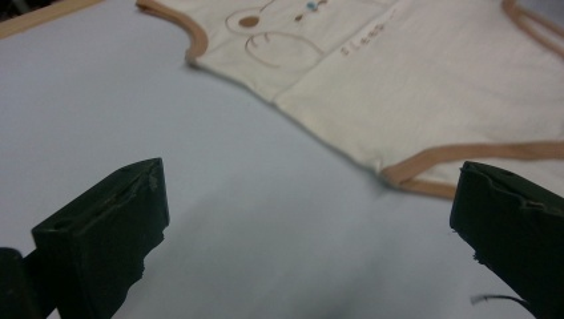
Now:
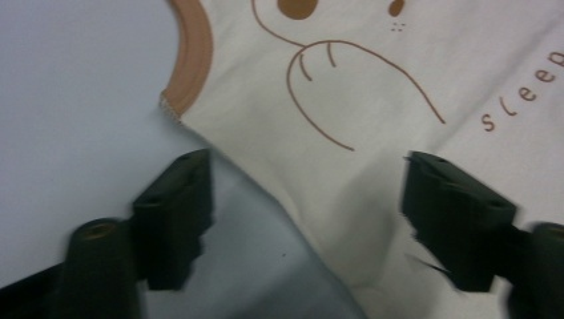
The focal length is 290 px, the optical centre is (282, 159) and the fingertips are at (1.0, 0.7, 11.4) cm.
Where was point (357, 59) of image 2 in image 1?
[279, 37]
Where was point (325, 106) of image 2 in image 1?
[264, 54]
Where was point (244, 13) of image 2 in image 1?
[222, 27]
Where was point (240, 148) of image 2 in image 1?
[224, 69]
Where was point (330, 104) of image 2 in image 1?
[267, 53]
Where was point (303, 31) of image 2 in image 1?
[252, 31]
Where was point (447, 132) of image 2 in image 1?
[323, 56]
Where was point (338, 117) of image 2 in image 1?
[271, 57]
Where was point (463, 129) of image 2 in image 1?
[331, 54]
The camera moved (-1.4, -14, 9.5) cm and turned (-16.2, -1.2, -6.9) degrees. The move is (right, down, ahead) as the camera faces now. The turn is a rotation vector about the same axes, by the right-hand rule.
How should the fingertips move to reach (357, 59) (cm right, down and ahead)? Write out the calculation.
Same point in image 1: (279, 37)
Lens distortion: small
Corrected for the turn = (279, 37) rotated by (16.2, 1.2, 6.9) degrees = (308, -75)
Parallax in y = -75 − 59 = -134 px
Pixels from centre = -75 − 159 = -234 px
Depth = (focal length × move down − pixels from centre × move ahead) ÷ parallax = (290 × (-14) − (-234) × 9.5) ÷ (-134) = (-4060 − (-2223)) ÷ (-134) = -1837 ÷ (-134) = 13.7 cm
Right of the camera = (x − centre x) × depth ÷ focal length = (357 − 282) × 13.7 ÷ 290 = 3.5 cm
Down from the camera = (y − centre y) × depth ÷ focal length = (59 − 159) × 13.7 ÷ 290 = -4.7 cm
Offset = (right, down, depth) − fingertips = (3.5, -4.7, 13.7) − (1.0, 0.7, 11.4) = (2.5, -5.4, 2.3) cm
Would the fingertips close on that exact spot? no
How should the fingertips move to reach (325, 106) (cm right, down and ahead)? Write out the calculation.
Same point in image 1: (264, 54)
Lens distortion: small
Corrected for the turn = (264, 54) rotated by (16.2, 1.2, 6.9) degrees = (288, -54)
Parallax in y = -54 − 106 = -160 px
Pixels from centre = -54 − 159 = -213 px
Depth = (focal length × move down − pixels from centre × move ahead) ÷ parallax = (290 × (-14) − (-213) × 9.5) ÷ (-160) = (-4060 − (-2023.5)) ÷ (-160) = -2036.5 ÷ (-160) = 12.7 cm
Right of the camera = (x − centre x) × depth ÷ focal length = (325 − 282) × 12.7 ÷ 290 = 1.9 cm
Down from the camera = (y − centre y) × depth ÷ focal length = (106 − 159) × 12.7 ÷ 290 = -2.3 cm
Offset = (right, down, depth) − fingertips = (1.9, -2.3, 12.7) − (1.0, 0.7, 11.4) = (0.9, -3.0, 1.3) cm
Would the fingertips close on that exact spot? no
